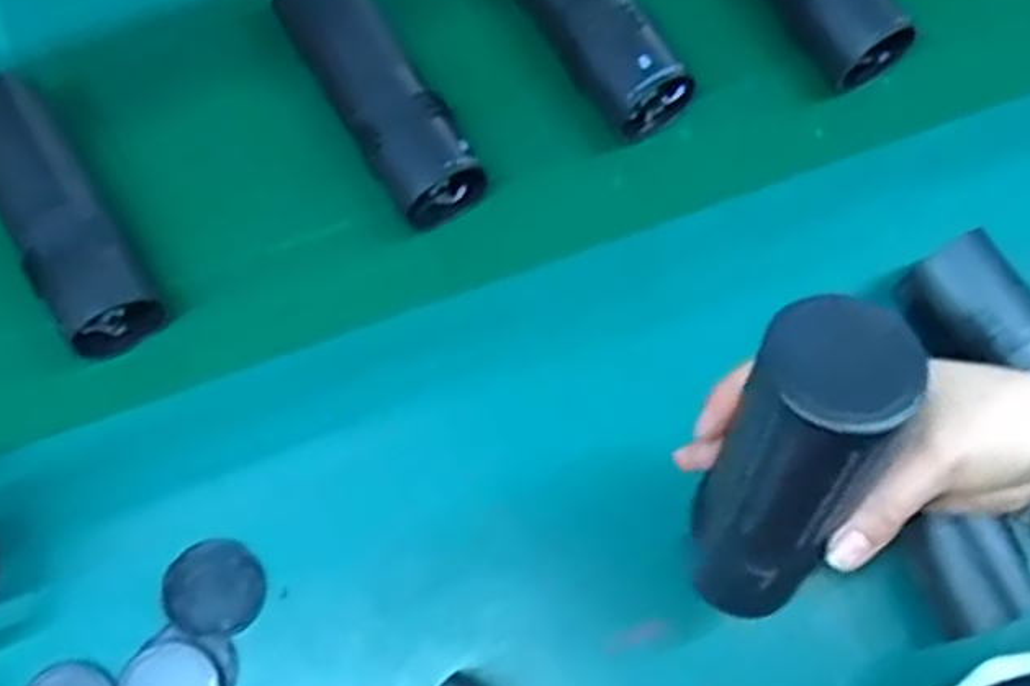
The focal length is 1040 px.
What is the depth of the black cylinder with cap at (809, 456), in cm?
39.3
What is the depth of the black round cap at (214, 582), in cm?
54.5
